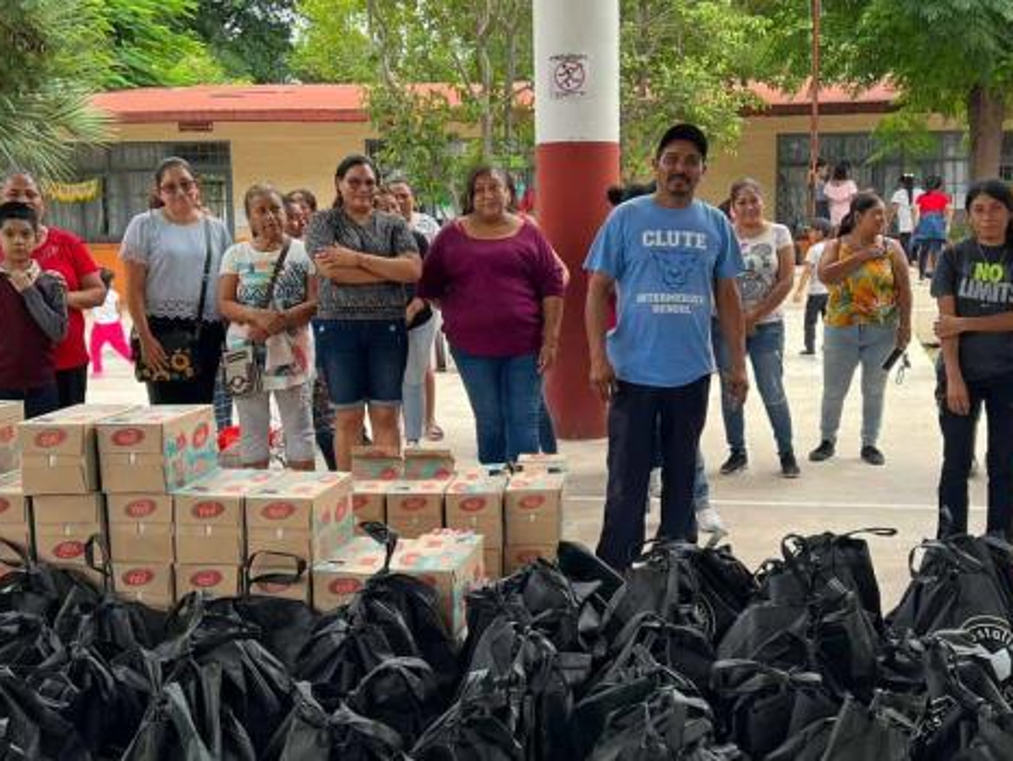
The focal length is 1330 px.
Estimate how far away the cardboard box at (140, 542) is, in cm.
367.4
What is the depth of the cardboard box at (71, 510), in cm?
367.0
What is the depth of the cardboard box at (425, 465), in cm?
455.9
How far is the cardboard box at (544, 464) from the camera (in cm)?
451.0
